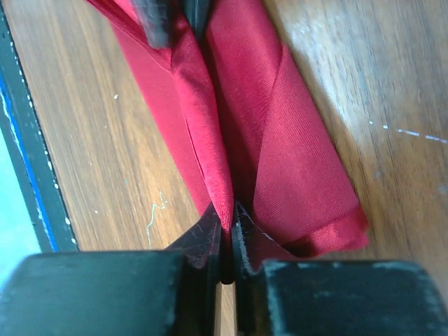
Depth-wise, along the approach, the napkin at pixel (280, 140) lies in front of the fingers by 0.5 cm.
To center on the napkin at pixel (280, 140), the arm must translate right.
